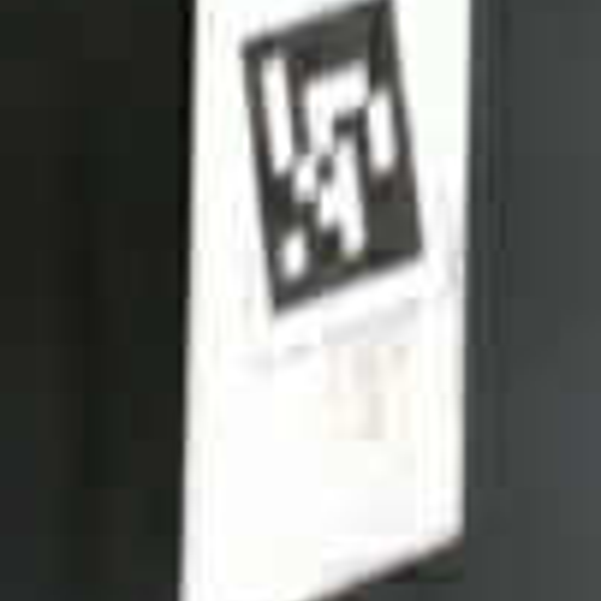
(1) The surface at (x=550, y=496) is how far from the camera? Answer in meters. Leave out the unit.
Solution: 0.149
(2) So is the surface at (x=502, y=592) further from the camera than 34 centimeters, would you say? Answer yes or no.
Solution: no
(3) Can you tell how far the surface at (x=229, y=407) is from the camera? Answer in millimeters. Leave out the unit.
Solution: 118
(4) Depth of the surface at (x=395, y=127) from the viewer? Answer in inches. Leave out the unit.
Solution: 4.7
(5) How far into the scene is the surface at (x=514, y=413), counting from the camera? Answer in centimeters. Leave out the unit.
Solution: 15.0
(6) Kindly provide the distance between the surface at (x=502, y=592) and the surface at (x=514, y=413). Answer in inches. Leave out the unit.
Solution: 0.6
